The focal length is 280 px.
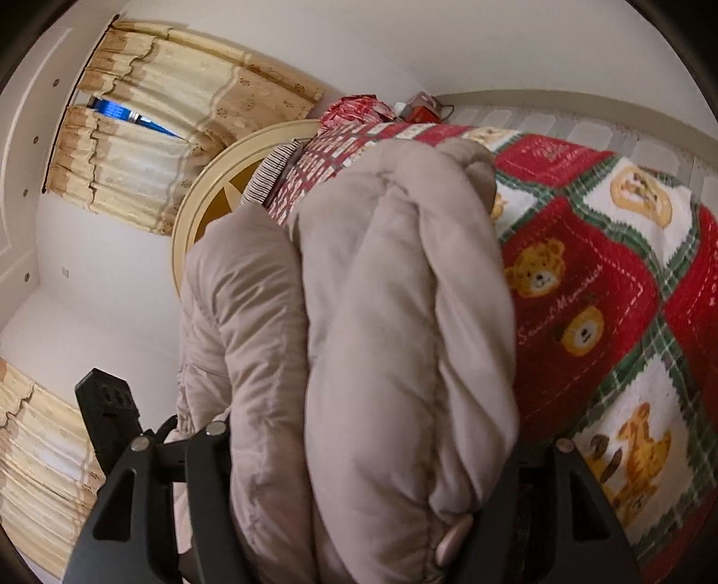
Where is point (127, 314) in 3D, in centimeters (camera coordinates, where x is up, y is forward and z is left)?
(-7.2, 179.8, 191.1)

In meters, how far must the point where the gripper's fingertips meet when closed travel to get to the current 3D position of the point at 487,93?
1.470

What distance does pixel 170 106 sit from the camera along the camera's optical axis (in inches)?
40.68

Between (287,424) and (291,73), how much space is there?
67.33 inches

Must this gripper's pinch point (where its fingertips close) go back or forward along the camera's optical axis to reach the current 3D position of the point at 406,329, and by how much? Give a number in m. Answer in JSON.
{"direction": "back", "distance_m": 0.069}

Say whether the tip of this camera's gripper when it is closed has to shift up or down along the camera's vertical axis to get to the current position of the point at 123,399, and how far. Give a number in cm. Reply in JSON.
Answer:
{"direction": "down", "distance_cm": 4.7}

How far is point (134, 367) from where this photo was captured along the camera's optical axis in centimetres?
179.9

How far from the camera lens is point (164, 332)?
1.958m

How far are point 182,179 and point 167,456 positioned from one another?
1.853m

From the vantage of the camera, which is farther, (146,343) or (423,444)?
(146,343)

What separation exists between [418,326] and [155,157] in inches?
76.00

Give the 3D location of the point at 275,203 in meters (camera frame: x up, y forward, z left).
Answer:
(0.435, 1.080, 0.313)

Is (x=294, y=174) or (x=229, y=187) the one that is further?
(x=229, y=187)

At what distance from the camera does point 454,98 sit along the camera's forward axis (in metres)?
1.140

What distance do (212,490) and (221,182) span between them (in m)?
1.727

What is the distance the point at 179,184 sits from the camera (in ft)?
4.545

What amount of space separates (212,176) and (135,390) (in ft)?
5.758

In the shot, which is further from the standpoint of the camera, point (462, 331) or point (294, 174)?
point (294, 174)

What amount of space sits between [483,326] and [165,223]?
1999 millimetres

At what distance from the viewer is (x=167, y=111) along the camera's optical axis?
1044 mm

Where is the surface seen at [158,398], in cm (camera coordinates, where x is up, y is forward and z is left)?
(-75.8, 176.8, 157.0)

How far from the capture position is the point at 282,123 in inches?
50.23

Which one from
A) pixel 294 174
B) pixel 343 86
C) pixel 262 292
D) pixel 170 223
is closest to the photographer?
pixel 262 292

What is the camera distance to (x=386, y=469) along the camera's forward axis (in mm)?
50

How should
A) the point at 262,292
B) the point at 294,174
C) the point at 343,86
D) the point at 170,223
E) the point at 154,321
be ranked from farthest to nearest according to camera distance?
1. the point at 154,321
2. the point at 170,223
3. the point at 343,86
4. the point at 294,174
5. the point at 262,292

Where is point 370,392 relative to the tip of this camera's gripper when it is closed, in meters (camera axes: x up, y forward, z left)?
(0.018, -0.072, -0.003)

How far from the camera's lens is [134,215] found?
1.383 metres
